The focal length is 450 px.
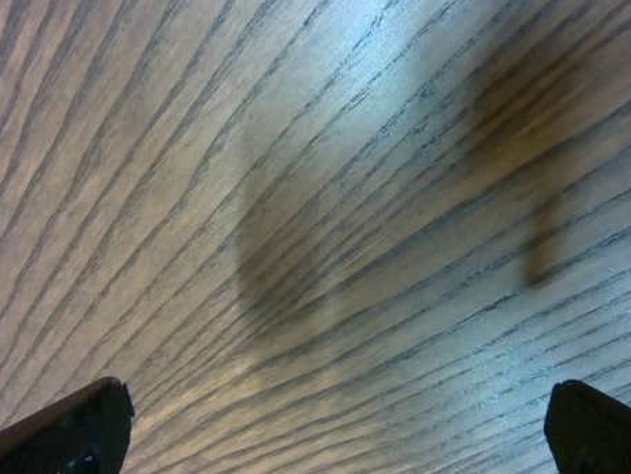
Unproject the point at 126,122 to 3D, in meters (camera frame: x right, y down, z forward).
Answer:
(-0.054, -0.033, 0.132)

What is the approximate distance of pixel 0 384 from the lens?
0.20 meters

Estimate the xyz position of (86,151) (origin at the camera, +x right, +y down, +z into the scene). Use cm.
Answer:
(-7.0, -2.6, 14.0)

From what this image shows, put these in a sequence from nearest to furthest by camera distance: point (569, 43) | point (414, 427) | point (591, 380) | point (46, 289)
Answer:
point (569, 43) < point (591, 380) < point (414, 427) < point (46, 289)

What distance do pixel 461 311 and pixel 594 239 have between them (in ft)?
0.12

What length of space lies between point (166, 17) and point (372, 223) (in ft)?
0.25

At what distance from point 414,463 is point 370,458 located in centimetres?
1.5

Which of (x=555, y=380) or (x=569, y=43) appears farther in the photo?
(x=555, y=380)

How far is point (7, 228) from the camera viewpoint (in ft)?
0.54

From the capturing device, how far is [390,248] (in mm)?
121

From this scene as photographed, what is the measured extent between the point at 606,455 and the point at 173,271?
4.87 inches

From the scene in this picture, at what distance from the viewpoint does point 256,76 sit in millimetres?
115

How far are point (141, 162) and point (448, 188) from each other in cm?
8.9

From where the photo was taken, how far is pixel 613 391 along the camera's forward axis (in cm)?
11.7

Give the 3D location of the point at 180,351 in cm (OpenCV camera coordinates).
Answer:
(-4.7, 4.0, 16.0)

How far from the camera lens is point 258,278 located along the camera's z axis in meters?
0.14

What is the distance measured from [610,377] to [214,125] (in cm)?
12.7

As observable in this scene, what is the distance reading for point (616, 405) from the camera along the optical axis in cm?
7.4

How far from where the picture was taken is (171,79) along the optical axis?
123 mm

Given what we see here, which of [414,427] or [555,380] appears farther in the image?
[414,427]

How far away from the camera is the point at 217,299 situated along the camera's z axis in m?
0.15

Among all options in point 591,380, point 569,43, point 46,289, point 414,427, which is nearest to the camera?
point 569,43
